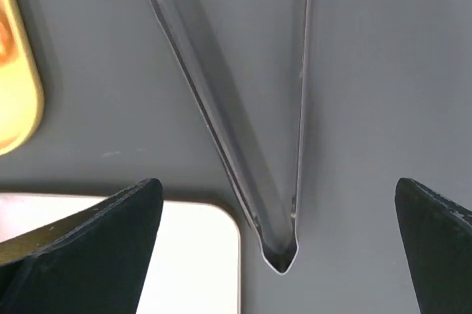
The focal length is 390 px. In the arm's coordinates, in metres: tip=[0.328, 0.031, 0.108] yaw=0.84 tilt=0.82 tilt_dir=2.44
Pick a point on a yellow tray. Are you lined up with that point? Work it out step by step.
Yellow tray: at (4, 89)
Where the gripper would land if it went straight down: (284, 158)
Error right in the image ≈ -0.168 m
Error up in the image ≈ 0.040 m
Image right, in the arm's axes = (cos(yaw), sin(yaw)) = (cos(0.84), sin(0.84)) = (0.667, 0.745)
Image up, in the arm's axes = (-sin(yaw), cos(yaw)) = (-0.745, 0.667)
Move = error right × image right + error up × image up = -0.168 × (0.667, 0.745) + 0.040 × (-0.745, 0.667) = (-0.142, -0.098) m
New position = tip + move = (0.328, 0.031) + (-0.142, -0.098) = (0.186, -0.067) m
Distance to move = √((-0.142)² + (-0.098)²) = 0.173 m
Lined up (within 0.02 m)? 0.173 ≥ 0.02, so no
